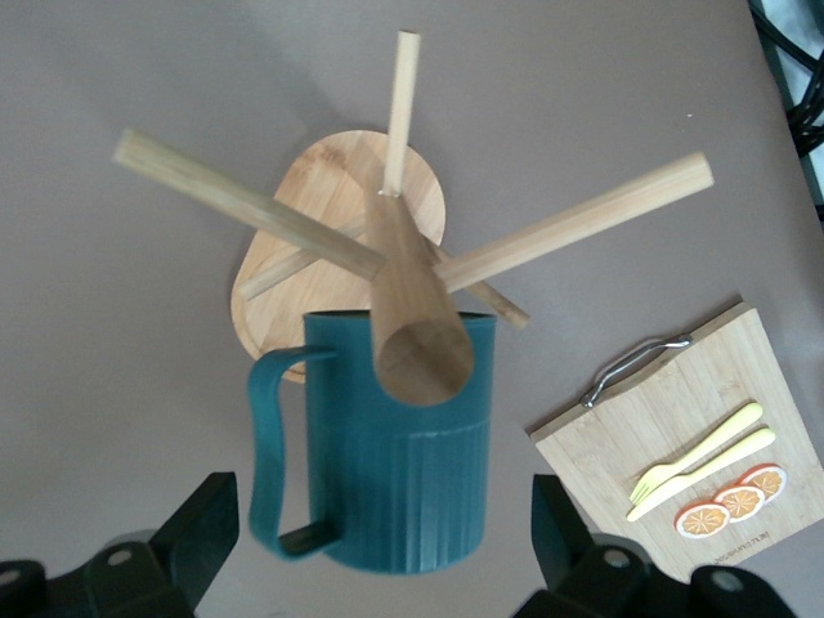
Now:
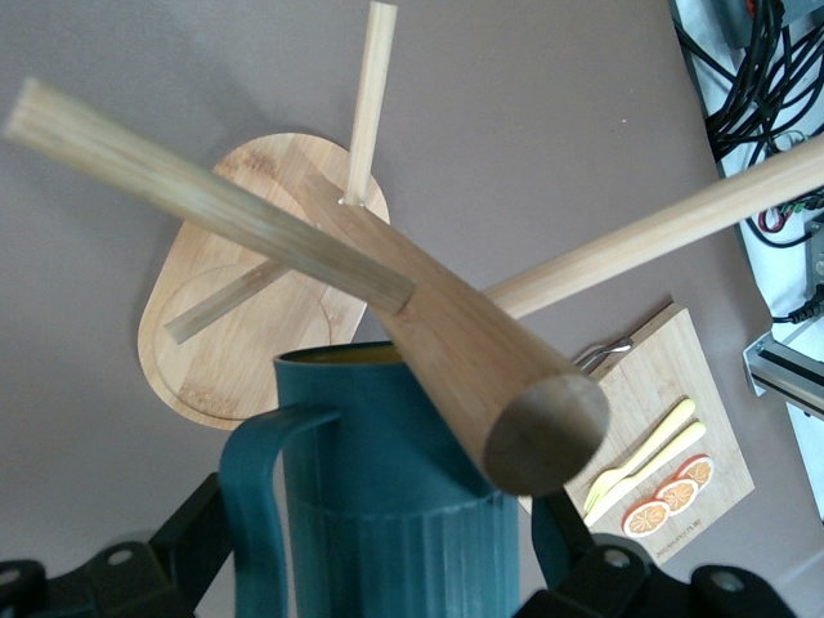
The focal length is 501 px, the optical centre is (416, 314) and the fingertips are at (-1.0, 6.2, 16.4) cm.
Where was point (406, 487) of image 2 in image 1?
[380, 412]
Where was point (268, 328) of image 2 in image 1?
[335, 298]
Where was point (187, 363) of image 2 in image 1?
[268, 323]
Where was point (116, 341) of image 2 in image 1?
[215, 301]
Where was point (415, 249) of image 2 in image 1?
[410, 233]
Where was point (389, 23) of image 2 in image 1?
[413, 49]
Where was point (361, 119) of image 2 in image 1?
[394, 125]
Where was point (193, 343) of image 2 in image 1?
[271, 305]
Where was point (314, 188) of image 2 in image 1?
[372, 179]
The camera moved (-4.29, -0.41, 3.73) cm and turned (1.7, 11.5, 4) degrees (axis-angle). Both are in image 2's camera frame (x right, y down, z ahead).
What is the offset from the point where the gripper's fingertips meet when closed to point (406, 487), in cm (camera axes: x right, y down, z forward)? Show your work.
Match in image 1: (380, 412)
Lens distortion: small
Without the rotation = (380, 412) rotated by (-1.7, -11.5, -4) degrees = (283, 437)
Shift in x = 283 - 406 = -123 px
Pixels from centre = 283 - 416 = -133 px
Depth = (focal length * move right - pixels from centre * move ahead) / shift = (501 * (-4.29) - (-133) * 3.73) / (-123) = (-2149.29 - (-496.09)) / (-123) = -1653.2 / (-123) = 13.4 cm
Right of the camera = (x - centre x) * depth / focal length = (406 - 416) * 13.4 / 501 = -0.3 cm
Down from the camera = (y - centre y) * depth / focal length = (487 - 314) * 13.4 / 501 = 4.6 cm
Offset = (right, down, depth) - fingertips = (-0.3, 4.6, 13.4) - (-1.0, 6.2, 16.4) = (0.7, -1.6, -3.0) cm
Would closing now pinch that exact spot? no
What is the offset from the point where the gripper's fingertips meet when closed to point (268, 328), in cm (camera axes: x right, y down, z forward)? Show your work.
Match in image 1: (335, 298)
Lens distortion: small
Without the rotation = (335, 298) rotated by (-1.7, -11.5, -4) degrees = (227, 322)
Shift in x = 227 - 268 = -41 px
Pixels from centre = 227 - 416 = -189 px
Depth = (focal length * move right - pixels from centre * move ahead) / shift = (501 * (-4.29) - (-189) * 3.73) / (-41) = (-2149.29 - (-704.97)) / (-41) = -1444.32 / (-41) = 35.2 cm
Right of the camera = (x - centre x) * depth / focal length = (268 - 416) * 35.2 / 501 = -10.4 cm
Down from the camera = (y - centre y) * depth / focal length = (328 - 314) * 35.2 / 501 = 1.0 cm
Offset = (right, down, depth) - fingertips = (-10.4, 1.0, 35.2) - (-1.0, 6.2, 16.4) = (-9.4, -5.2, 18.8) cm
Would closing now pinch that exact spot? no
